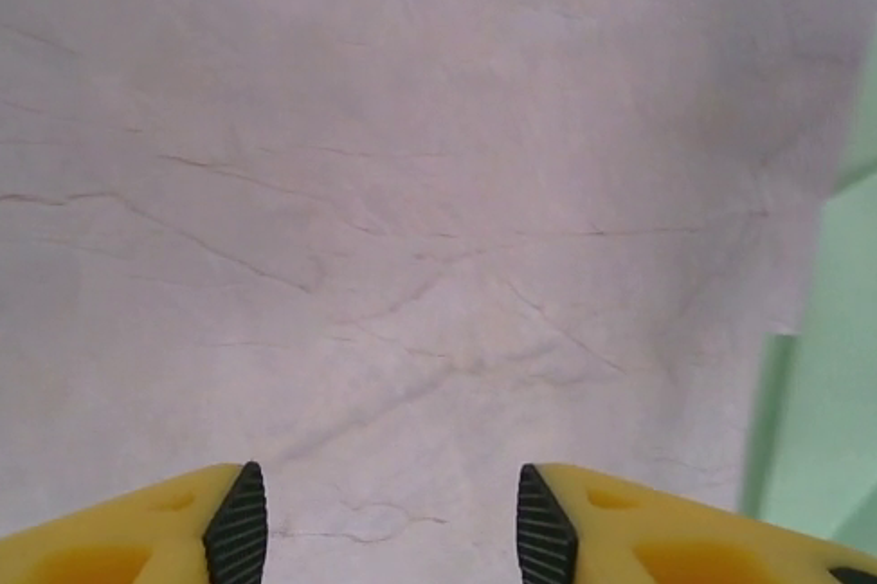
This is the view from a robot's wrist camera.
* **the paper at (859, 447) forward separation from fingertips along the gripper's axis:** 0.089 meters
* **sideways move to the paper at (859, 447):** right by 0.140 meters
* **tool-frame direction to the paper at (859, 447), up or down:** down
